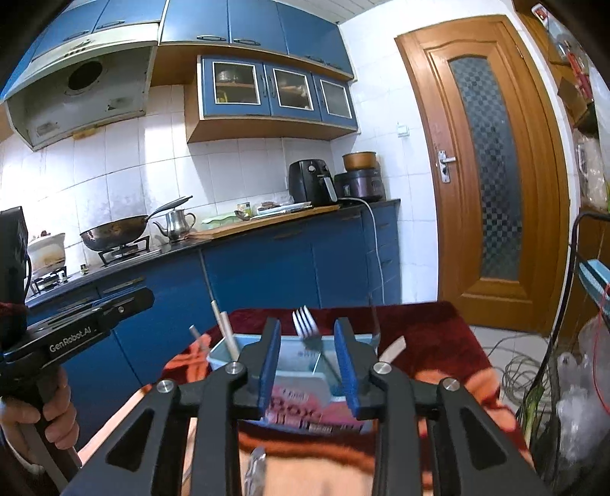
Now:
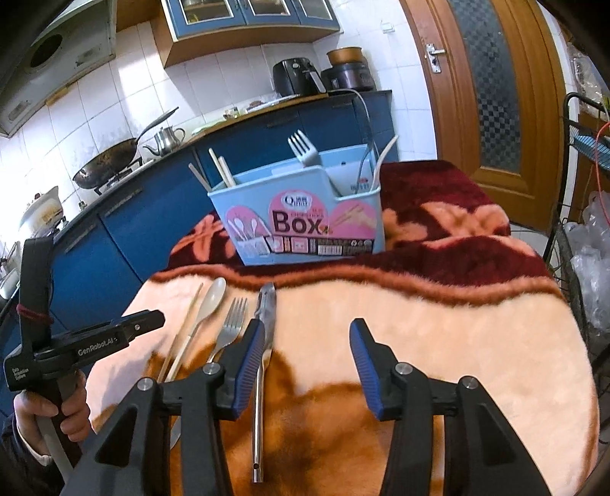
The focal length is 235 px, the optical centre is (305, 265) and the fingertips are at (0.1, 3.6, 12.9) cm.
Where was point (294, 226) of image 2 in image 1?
[289, 410]
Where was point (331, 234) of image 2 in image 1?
[323, 420]
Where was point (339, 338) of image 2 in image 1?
out of view
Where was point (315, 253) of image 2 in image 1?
[306, 429]
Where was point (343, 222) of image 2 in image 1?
[336, 413]
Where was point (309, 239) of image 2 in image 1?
[302, 420]
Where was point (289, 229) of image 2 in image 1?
[284, 410]
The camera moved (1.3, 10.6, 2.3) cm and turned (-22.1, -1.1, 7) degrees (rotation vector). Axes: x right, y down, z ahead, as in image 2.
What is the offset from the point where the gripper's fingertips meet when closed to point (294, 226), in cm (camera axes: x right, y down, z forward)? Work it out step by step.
Same point in image 1: (289, 410)
Lens distortion: too large to triangulate
Depth by eye ≈ 24.7 cm
Right of the camera = (x − centre x) × depth / focal length = (294 − 305) × 24.7 / 235 = -1.2 cm
Down from the camera = (y − centre y) × depth / focal length = (226 − 265) × 24.7 / 235 = -4.1 cm
From the fingertips = (right, down, depth) − fingertips = (-1.2, -4.1, 24.7) − (0.1, 3.6, 12.9) = (-1.3, -7.7, 11.8) cm
Would closing now pinch that exact spot? no
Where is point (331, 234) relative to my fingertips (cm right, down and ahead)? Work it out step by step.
Same point in image 1: (323, 420)
Lens distortion: too large to triangulate
Depth by eye ≈ 24.5 cm
Right of the camera = (x − centre x) × depth / focal length = (331 − 305) × 24.5 / 235 = 2.7 cm
Down from the camera = (y − centre y) × depth / focal length = (234 − 265) × 24.5 / 235 = -3.2 cm
From the fingertips = (right, down, depth) − fingertips = (2.7, -3.2, 24.5) − (0.1, 3.6, 12.9) = (2.6, -6.8, 11.6) cm
Would closing now pinch that exact spot? no
